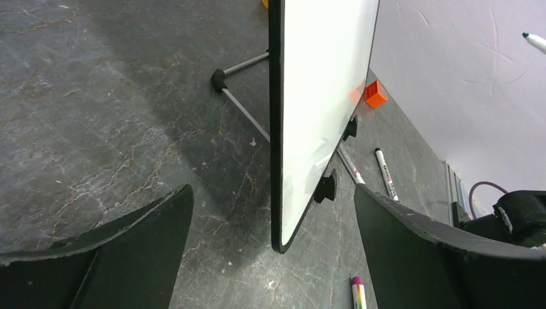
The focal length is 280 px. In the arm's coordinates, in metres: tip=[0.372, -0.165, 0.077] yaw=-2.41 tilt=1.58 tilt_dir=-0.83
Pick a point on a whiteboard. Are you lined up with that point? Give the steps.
Whiteboard: pixel (321, 30)
Spot straight below the gripper: (212, 236)
Offset right in the picture ≈ -0.003 m
Offset up in the picture ≈ 0.088 m
Picture right, in the arm's axes = (cos(yaw), sin(yaw)) = (cos(-2.41), sin(-2.41)) = (-0.744, -0.668)
Picture up, in the arm's axes = (-sin(yaw), cos(yaw)) = (0.668, -0.744)
Move = offset right · picture right + offset up · picture up = -0.003 · (-0.744, -0.668) + 0.088 · (0.668, -0.744) = (0.061, -0.063) m
Target = tip + move = (0.372, -0.165) + (0.061, -0.063) = (0.433, -0.228) m
Distance to move = √(0.061² + (-0.063)²) = 0.088 m
Lined up (within 0.02 m)? 0.088 ≥ 0.02, so no
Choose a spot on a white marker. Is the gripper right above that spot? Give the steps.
White marker: pixel (387, 178)
Spot straight below the gripper: (212, 236)
Offset right in the picture ≈ 0.275 m
Offset up in the picture ≈ 0.168 m
Picture right, in the arm's axes = (cos(yaw), sin(yaw)) = (cos(-2.41), sin(-2.41)) = (-0.744, -0.668)
Picture up, in the arm's axes = (-sin(yaw), cos(yaw)) = (0.668, -0.744)
Move = offset right · picture right + offset up · picture up = 0.275 · (-0.744, -0.668) + 0.168 · (0.668, -0.744) = (-0.092, -0.309) m
Target = tip + move = (0.372, -0.165) + (-0.092, -0.309) = (0.280, -0.474) m
Distance to move = √((-0.092)² + (-0.309)²) = 0.322 m
Lined up (within 0.02 m)? 0.322 ≥ 0.02, so no
